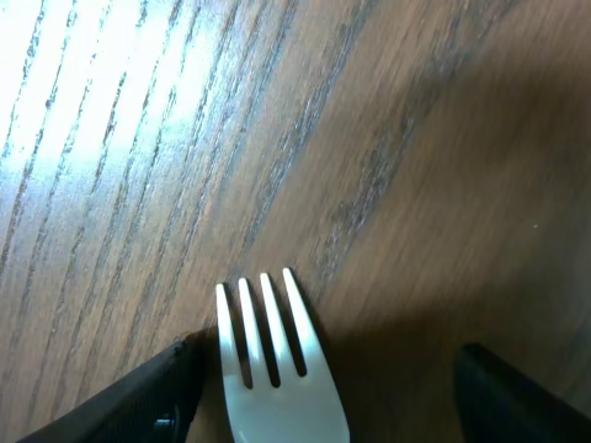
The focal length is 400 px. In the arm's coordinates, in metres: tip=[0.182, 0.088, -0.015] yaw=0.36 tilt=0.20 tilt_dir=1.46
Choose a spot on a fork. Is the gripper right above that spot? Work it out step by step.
Fork: pixel (291, 412)
Where the gripper would land: (318, 360)
Gap right in the image ≈ -0.007 m
Gap up in the image ≈ -0.016 m
Image right, in the arm's axes = (cos(yaw), sin(yaw)) = (cos(0.36), sin(0.36)) = (0.936, 0.352)
Image up, in the arm's axes = (-sin(yaw), cos(yaw)) = (-0.352, 0.936)
Move = gap right × image right + gap up × image up = -0.007 × (0.936, 0.352) + (-0.016) × (-0.352, 0.936) = (-0.001, -0.017) m
Target = tip + move = (0.182, 0.088) + (-0.001, -0.017) = (0.181, 0.071) m
Distance to move = √((-0.001)² + (-0.017)²) = 0.017 m
Lined up (within 0.02 m)? 0.017 < 0.02, so yes
